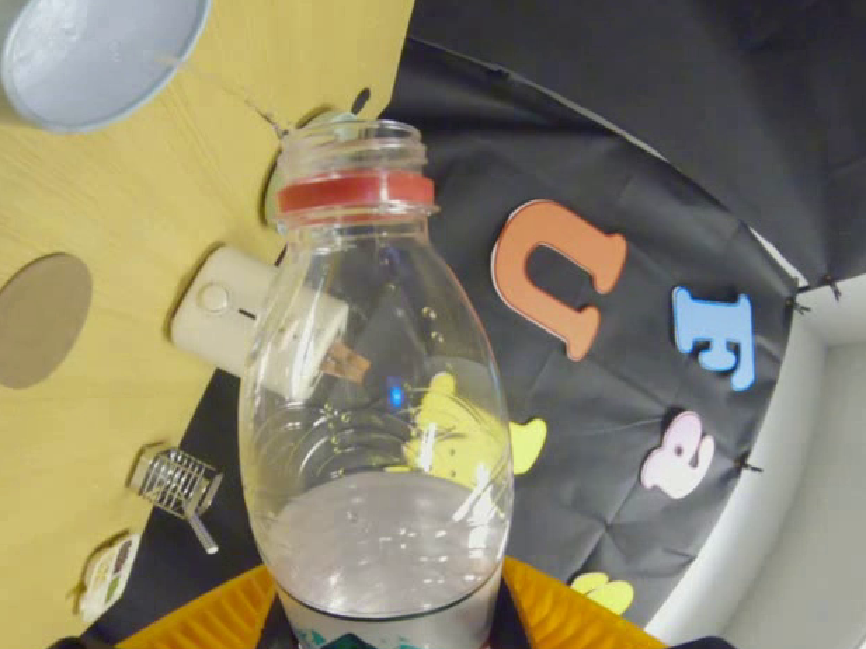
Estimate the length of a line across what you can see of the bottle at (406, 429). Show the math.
Physical size ≈ 6.2 cm
Opposite edges: (237, 424), (515, 433)
Apparent size = sqrt((515 - 237)^2 + (433 - 424)^2) = 278 px
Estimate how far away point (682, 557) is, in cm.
108.2
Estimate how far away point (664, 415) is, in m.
1.012
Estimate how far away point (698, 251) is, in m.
1.022
